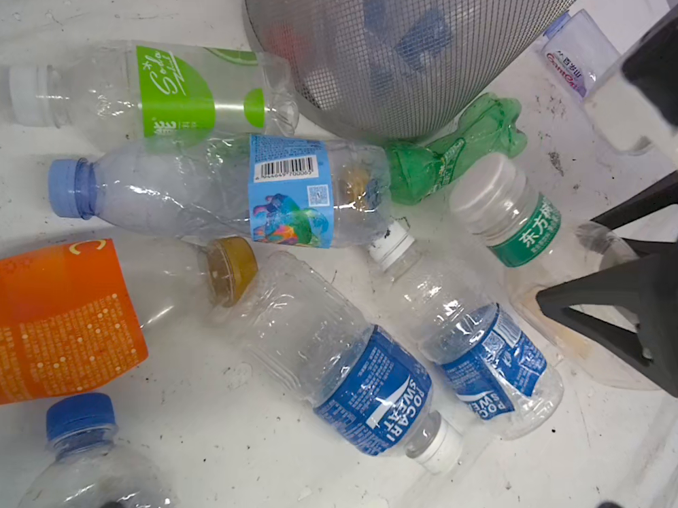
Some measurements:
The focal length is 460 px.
Q: Compared with panning left, does panning the camera right carry more or less chance of the yellow cap near (230, 255) blocking the middle of the view?
A: less
Q: Which way should the camera pan to bring the yellow cap near (230, 255) to the middle of the frame: right or left?
A: left
Q: In image coordinates where y increases downward, which object has the bigger y value: the yellow cap near (230, 255) or the bright-labelled bottle near (98, 473)?
A: the bright-labelled bottle
Q: Is it false that the bright-labelled bottle near (98, 473) sits left of the photo's centre?
A: no
Q: If the image is covered over from the top downward, is the bright-labelled bottle near (98, 473) hidden before the yellow cap near (230, 255)?
A: no
